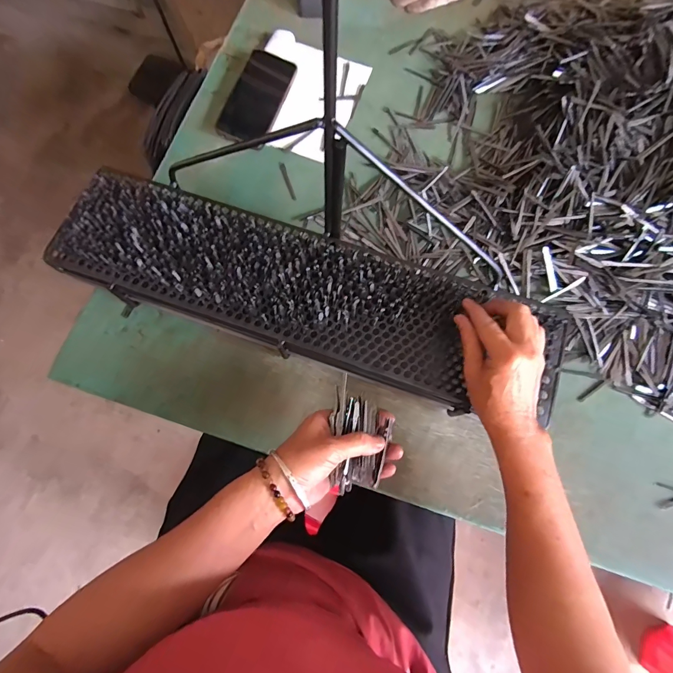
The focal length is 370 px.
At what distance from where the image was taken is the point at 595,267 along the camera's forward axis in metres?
0.48

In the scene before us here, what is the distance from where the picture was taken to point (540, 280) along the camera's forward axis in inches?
19.80

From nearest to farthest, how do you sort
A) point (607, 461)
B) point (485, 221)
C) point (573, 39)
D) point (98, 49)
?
point (607, 461) < point (485, 221) < point (573, 39) < point (98, 49)

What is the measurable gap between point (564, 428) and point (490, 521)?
15.1 centimetres

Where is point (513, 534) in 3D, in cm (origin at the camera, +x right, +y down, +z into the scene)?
(15.9, 17.9, 33.1)

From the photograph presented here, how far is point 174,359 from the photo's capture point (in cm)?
47.7

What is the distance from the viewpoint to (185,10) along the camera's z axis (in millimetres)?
1119

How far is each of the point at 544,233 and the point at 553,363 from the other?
0.20 m

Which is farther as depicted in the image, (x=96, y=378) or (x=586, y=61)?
(x=586, y=61)

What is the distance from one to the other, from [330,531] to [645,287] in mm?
529

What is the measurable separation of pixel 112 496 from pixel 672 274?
1304mm

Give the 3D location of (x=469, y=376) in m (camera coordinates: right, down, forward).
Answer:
(0.132, 0.040, 0.363)

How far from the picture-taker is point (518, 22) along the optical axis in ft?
1.98

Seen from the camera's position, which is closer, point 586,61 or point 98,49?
point 586,61

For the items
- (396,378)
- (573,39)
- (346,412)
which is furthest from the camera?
(573,39)

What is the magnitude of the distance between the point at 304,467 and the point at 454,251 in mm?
362

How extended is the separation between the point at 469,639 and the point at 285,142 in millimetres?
1181

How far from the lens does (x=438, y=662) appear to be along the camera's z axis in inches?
15.92

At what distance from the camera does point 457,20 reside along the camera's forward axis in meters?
0.63

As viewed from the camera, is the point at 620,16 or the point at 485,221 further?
the point at 620,16

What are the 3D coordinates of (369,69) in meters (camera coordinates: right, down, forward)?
(0.054, -0.441, 0.604)

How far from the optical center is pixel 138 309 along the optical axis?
491mm

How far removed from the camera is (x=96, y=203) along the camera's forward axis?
1.447 ft
